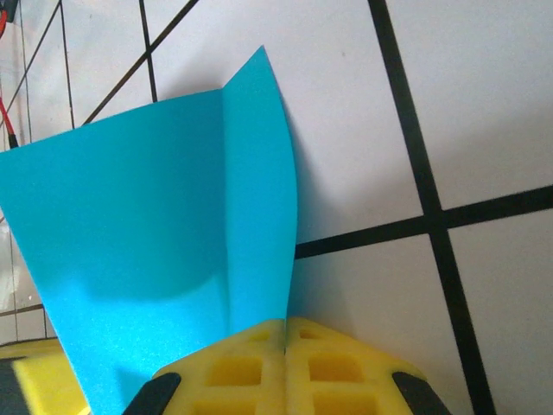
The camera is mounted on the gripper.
Pixel 161,78: less than 20 cm from camera? Return a boolean. -> true
What's the distance from my viewpoint to pixel 116,328 in cm? -> 11.7
How far from the camera would you say pixel 399,65 is in cm? -> 7.6
i need the depth for pixel 316,96
(Unit: cm) -> 9.1
What distance is pixel 318,98 from the camera at in cm? -> 9.0
Tell me how far into the scene pixel 246,183 sits, measured from the camera. (Unit: cm) -> 10.5
If I'm looking through this camera, how far away is pixel 468,102 in cm? -> 6.7
how far is it pixel 116,328 to pixel 318,98
(Unit: cm) -> 10.1
